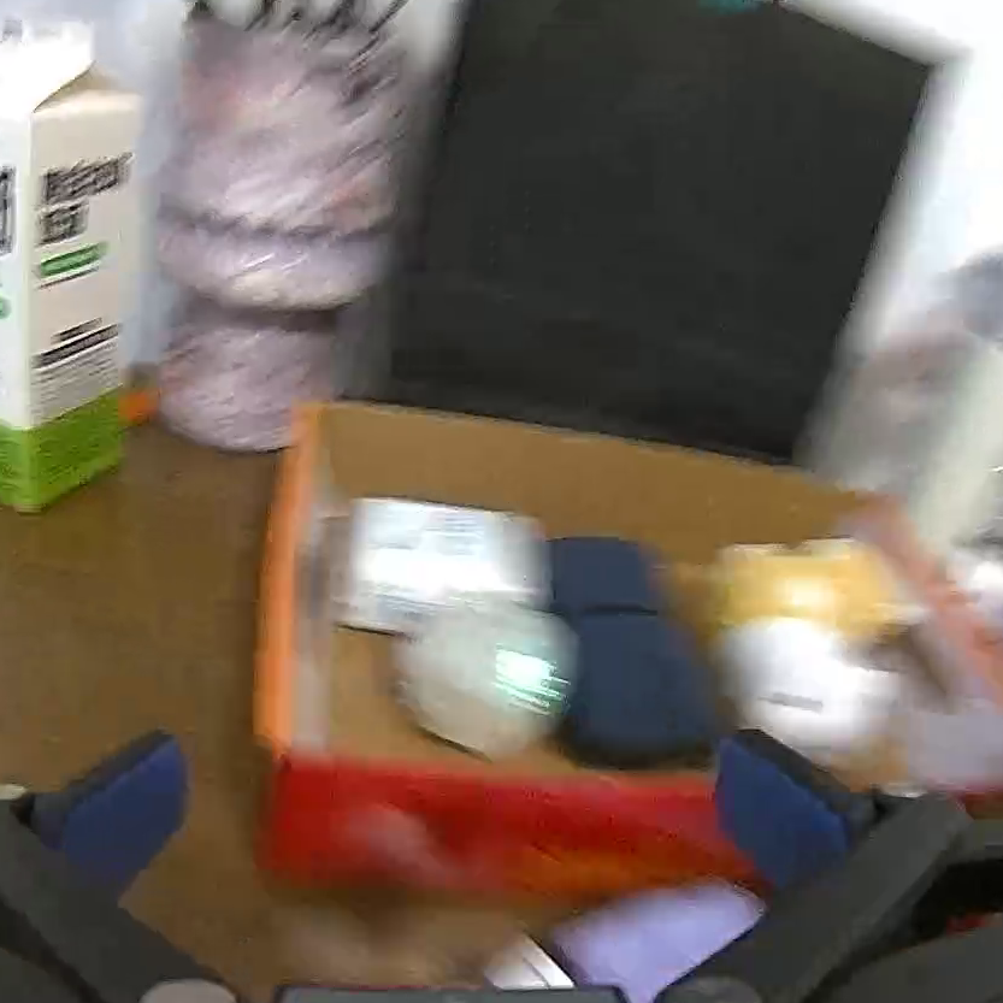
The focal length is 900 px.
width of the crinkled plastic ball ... 67 millimetres.
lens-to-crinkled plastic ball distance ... 331 millimetres.
